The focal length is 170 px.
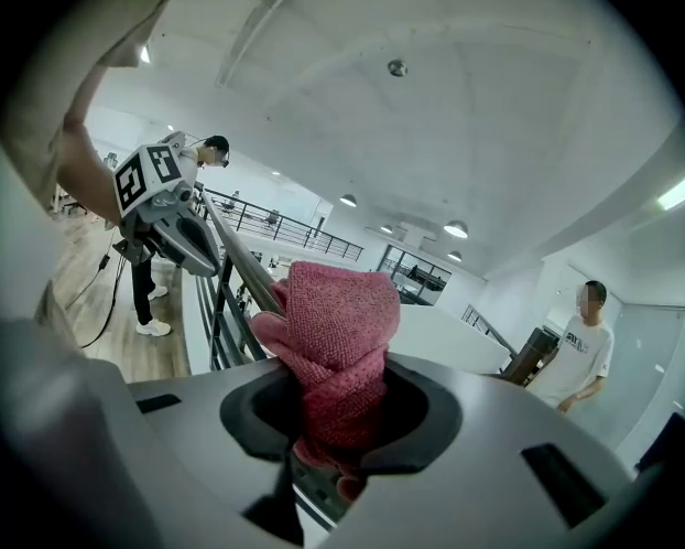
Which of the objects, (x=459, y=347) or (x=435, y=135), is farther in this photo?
(x=435, y=135)

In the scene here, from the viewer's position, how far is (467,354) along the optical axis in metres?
1.283

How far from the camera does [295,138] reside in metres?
3.834

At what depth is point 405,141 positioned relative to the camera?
2.860 m

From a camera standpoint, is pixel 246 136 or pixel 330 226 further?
pixel 330 226

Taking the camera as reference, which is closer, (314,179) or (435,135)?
(435,135)

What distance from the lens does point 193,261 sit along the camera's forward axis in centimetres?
17.7

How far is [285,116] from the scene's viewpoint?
304.8 cm

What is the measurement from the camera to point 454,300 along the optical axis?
6277mm

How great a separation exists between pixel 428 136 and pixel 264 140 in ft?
13.537

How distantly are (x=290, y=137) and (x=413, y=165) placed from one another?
3.501 m

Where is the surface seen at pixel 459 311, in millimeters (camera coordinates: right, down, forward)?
(4891, 1584, 6058)

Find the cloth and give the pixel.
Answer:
(335,343)

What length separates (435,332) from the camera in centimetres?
150.5

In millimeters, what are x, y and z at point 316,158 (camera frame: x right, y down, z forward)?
(-839, -3740, 4638)

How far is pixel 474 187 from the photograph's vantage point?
3.011 m

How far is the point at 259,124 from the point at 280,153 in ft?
3.625

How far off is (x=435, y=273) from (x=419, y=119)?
647.7 centimetres
